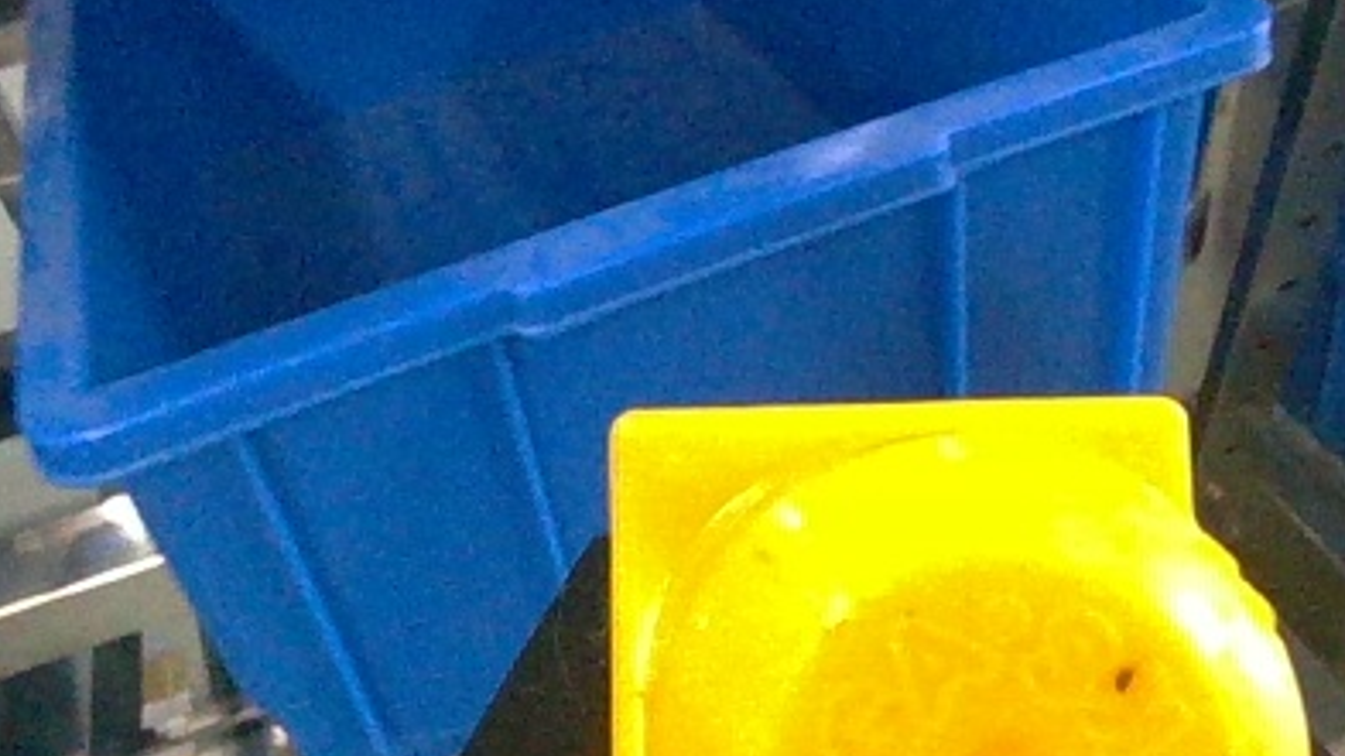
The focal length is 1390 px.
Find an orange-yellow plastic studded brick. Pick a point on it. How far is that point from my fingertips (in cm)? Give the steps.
Where the fingertips would meet: pixel (844, 593), depth ≈ 10.0 cm
Orange-yellow plastic studded brick: pixel (959, 730), depth ≈ 6.1 cm
Forward = object depth - fingertip depth = 6.1 - 10.0 = -3.9 cm
Right of the fingertips ≈ 0.2 cm
Down from the fingertips ≈ -0.3 cm
Distance = sqrt(forward^2 + right^2 + down^2) = sqrt((-3.9)^2 + 0.2^2 + (-0.3)^2) = 3.9 cm
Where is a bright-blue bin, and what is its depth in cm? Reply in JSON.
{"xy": [497, 107], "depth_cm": 77.2}
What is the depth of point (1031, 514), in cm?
6.5
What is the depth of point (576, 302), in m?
0.333
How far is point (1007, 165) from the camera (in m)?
0.381
